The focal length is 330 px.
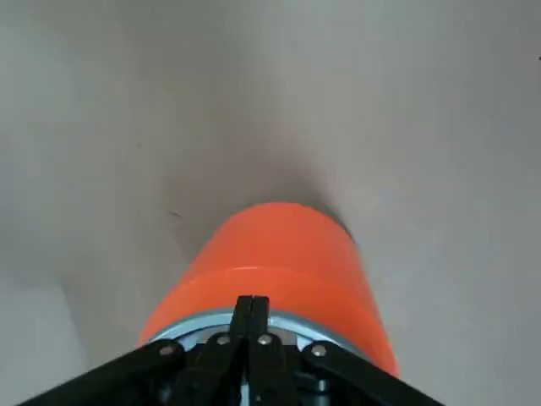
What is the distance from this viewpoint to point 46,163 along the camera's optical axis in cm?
37.2

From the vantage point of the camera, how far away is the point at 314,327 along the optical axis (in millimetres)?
160

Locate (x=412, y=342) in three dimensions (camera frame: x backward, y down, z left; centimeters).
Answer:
(-38.6, 16.1, -16.6)

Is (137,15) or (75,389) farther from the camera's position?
(137,15)

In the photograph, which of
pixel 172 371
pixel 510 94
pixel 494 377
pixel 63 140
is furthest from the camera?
pixel 494 377

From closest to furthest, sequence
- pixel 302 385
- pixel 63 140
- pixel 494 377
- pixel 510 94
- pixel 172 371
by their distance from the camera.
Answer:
pixel 302 385 < pixel 172 371 < pixel 510 94 < pixel 63 140 < pixel 494 377

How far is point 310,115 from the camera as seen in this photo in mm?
332

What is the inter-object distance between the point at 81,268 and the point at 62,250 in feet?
0.104

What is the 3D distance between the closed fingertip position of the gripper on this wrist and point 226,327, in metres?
0.019

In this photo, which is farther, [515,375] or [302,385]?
[515,375]

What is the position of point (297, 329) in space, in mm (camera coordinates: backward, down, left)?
(-159, 59, -12)

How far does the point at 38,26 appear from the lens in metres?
0.334

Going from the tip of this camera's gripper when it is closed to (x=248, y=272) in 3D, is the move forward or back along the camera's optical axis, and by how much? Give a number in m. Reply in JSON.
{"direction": "forward", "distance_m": 0.038}

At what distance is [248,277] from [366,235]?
0.673 ft

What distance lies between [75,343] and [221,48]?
16.33 inches

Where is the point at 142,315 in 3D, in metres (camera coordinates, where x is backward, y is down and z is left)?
(-0.412, 0.135, 0.163)

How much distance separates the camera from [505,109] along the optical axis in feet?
1.030

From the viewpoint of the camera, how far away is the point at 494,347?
37.7 centimetres

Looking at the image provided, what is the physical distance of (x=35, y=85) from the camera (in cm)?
35.0

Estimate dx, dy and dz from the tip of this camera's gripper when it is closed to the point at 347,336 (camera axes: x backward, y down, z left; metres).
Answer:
(-0.013, 0.016, -0.047)

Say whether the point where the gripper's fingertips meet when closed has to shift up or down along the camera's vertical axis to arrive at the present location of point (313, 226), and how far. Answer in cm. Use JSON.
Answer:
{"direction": "up", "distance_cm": 3.4}

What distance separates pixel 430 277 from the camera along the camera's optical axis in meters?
0.364

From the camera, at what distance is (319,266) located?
0.215m

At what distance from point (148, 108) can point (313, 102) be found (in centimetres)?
17.3

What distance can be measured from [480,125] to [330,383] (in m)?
0.320

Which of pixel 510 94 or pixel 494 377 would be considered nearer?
pixel 510 94

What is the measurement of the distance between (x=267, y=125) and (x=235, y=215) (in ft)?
0.326
